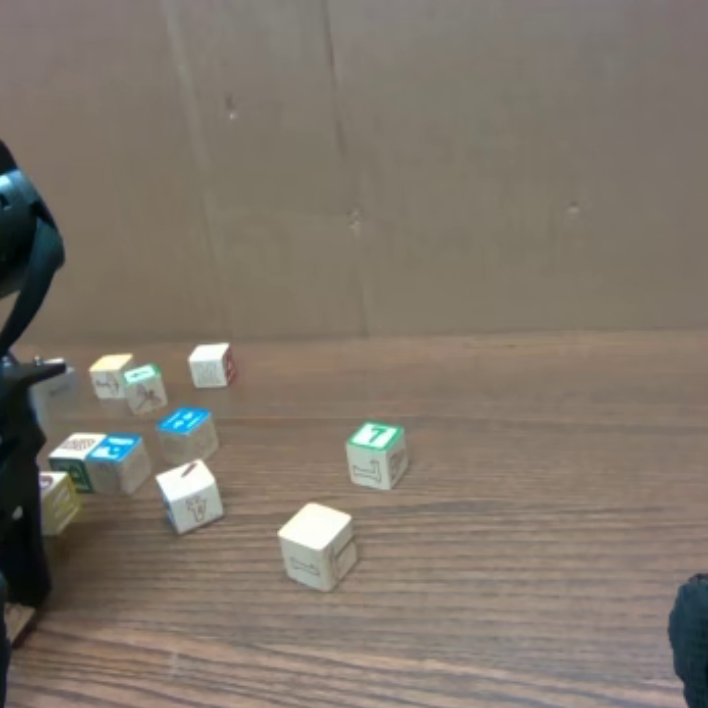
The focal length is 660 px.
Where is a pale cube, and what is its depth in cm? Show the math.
Position in the image: (315, 537)
Opposite edges: (289, 575), (348, 516)
Apparent size = √((348 − 289)² + (575 − 516)²) = 83 px
Real size ≈ 4.6 cm
Depth = focal length × real size / apparent size = 660 × 4.6 / 83 = 36.6 cm
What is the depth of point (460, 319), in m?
0.625
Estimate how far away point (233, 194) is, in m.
0.627
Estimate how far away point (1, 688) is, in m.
0.089
